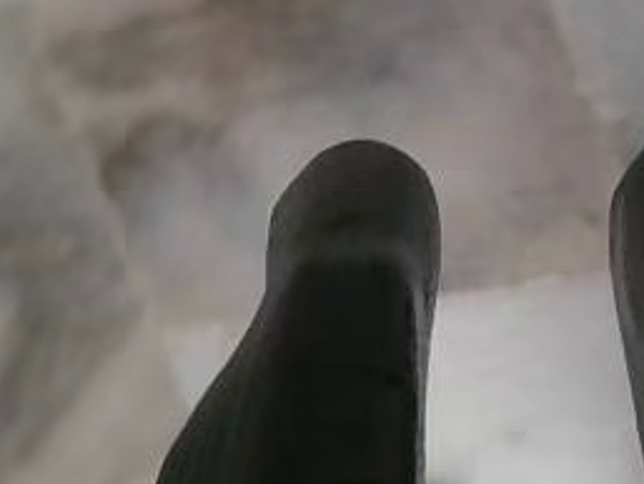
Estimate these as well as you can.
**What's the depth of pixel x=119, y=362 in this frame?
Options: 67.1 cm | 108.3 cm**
67.1 cm

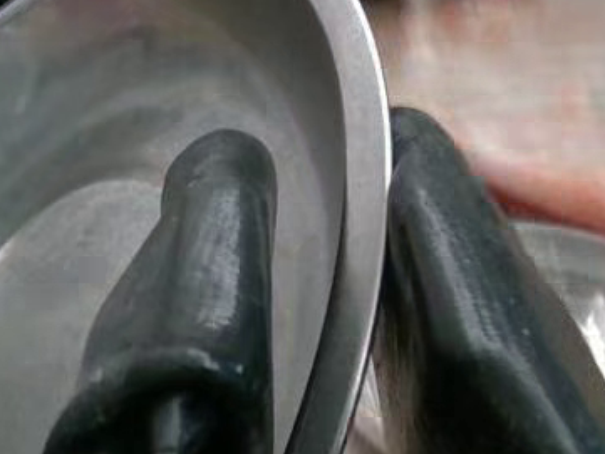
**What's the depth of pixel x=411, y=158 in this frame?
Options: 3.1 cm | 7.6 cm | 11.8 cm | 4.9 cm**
7.6 cm

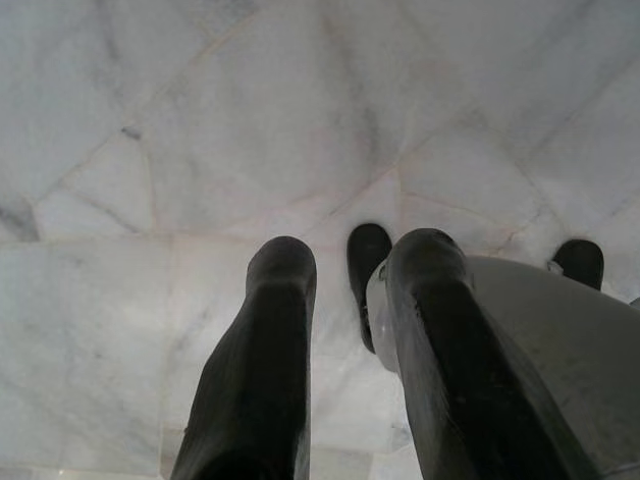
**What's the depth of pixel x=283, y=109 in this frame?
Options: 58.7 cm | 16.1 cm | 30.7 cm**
58.7 cm

